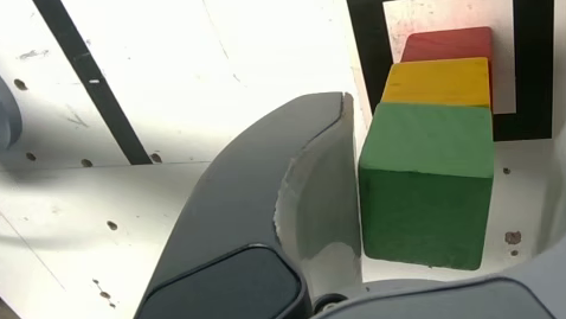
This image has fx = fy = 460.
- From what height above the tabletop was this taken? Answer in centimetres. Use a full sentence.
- The lens's height over the tabletop is 22.5 cm.
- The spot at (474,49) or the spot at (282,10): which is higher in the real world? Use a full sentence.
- The one that's higher is the spot at (474,49).
